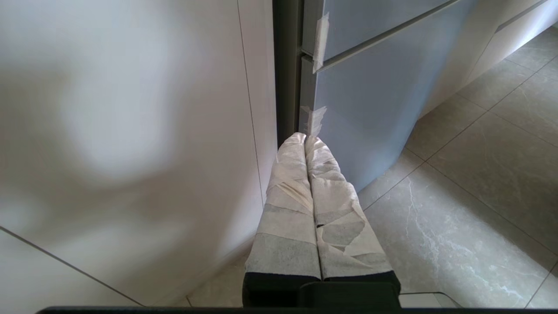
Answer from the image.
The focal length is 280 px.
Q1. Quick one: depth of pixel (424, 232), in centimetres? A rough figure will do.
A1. roughly 116 cm

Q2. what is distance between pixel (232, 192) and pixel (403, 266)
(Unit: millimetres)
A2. roughly 754 mm

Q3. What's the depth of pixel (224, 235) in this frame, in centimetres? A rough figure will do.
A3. roughly 90 cm

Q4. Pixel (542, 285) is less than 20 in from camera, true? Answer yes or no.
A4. no

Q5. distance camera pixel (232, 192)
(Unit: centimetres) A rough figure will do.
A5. roughly 76 cm

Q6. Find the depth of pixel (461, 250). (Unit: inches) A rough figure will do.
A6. roughly 44 in

